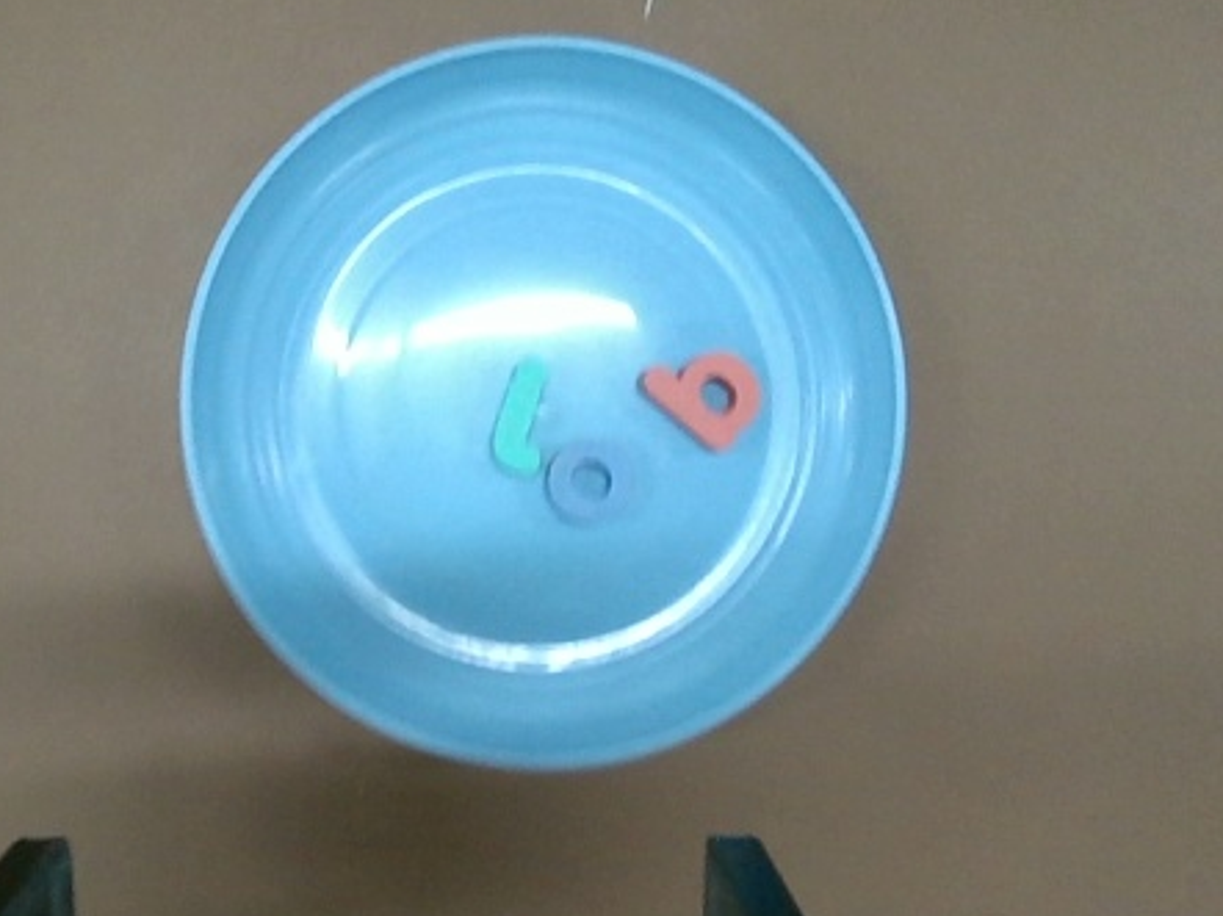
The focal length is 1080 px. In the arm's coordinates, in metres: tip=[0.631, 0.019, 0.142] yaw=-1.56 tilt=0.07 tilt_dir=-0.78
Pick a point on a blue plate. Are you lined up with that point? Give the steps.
Blue plate: pixel (546, 374)
Going straight down, the gripper lands at: (400, 660)
Gap right in the image ≈ 0.043 m
Gap up in the image ≈ 0.079 m
Image right, in the arm's axes = (cos(yaw), sin(yaw)) = (cos(-1.56), sin(-1.56)) = (0.011, -1.000)
Image up, in the arm's axes = (-sin(yaw), cos(yaw)) = (1.000, 0.011)
Move = gap right * image right + gap up * image up = 0.043 * (0.011, -1.000) + 0.079 * (1.000, 0.011) = (0.079, -0.042) m
Goal = tip + move = (0.631, 0.019) + (0.079, -0.042) = (0.710, -0.023) m
Length of the move = sqrt(0.079^2 + (-0.042)^2) = 0.089 m
Lined up (within 0.02 m)? 0.089 >= 0.02, so no
